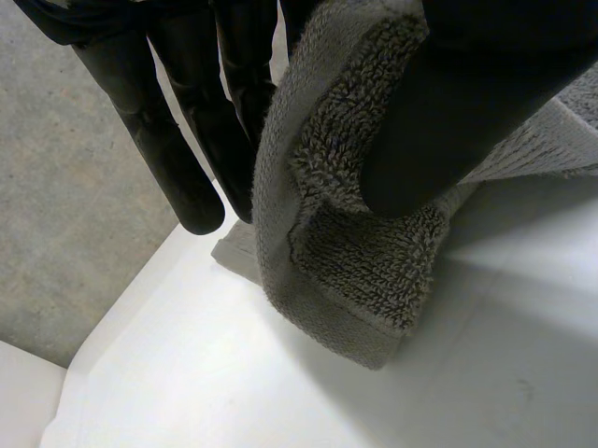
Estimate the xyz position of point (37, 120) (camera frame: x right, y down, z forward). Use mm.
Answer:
(-365, -148, 506)

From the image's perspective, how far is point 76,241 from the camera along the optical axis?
550 millimetres

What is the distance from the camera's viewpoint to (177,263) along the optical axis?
1.496 ft

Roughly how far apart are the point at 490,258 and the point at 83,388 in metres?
0.456

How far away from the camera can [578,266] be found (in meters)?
0.118

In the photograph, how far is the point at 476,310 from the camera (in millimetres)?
133

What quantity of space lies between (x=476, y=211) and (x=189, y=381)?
209 millimetres

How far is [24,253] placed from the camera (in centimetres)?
52.3

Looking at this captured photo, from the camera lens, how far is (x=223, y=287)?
1.001ft

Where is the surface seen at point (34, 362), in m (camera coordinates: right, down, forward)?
(-0.379, 0.193, 0.518)

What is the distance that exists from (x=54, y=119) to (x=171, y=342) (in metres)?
0.401

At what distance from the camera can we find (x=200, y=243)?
0.440m

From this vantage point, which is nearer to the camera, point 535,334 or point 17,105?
point 535,334

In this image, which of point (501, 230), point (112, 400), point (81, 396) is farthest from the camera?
point (81, 396)

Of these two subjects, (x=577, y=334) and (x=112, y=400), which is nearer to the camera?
(x=577, y=334)

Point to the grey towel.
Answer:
(346,243)

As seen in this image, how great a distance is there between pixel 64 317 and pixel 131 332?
222 mm

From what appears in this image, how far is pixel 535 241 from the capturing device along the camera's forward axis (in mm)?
134
